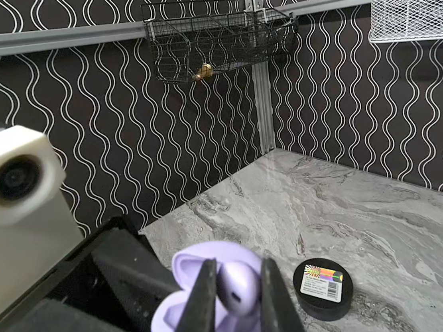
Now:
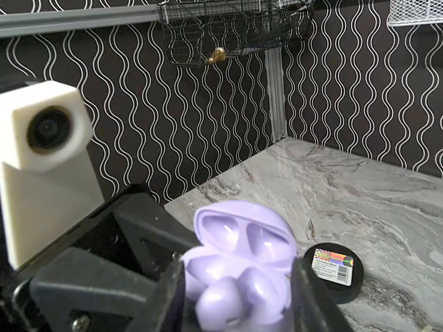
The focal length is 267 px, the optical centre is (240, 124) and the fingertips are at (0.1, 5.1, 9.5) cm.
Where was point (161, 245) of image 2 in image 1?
[141, 287]
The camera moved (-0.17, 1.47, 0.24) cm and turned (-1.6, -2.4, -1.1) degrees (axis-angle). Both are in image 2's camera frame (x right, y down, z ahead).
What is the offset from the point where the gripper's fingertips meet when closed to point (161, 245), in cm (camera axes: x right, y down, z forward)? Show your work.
Same point in image 1: (141, 287)
Lens distortion: small
With the camera's turn undone = (141, 287) rotated by (1.6, 2.4, 1.1) degrees = (152, 273)
Shift in y = 273 - 245 = 28 px
Pixels from centre = 273 - 124 = 149 px
Depth = (focal length * move down - pixels from centre * move ahead) / shift = (267 * 1.47 - 149 * 0.24) / 28 = (392.49 - 35.76) / 28 = 356.73 / 28 = 12.7 cm
Right of the camera ~ -3.7 cm
Down from the camera ~ 5.4 cm
From the fingertips = (right, down, depth) - fingertips = (-3.7, 5.4, 12.7) - (0.1, 5.1, 9.5) = (-3.8, 0.3, 3.2) cm
Would closing now pinch that exact spot? no
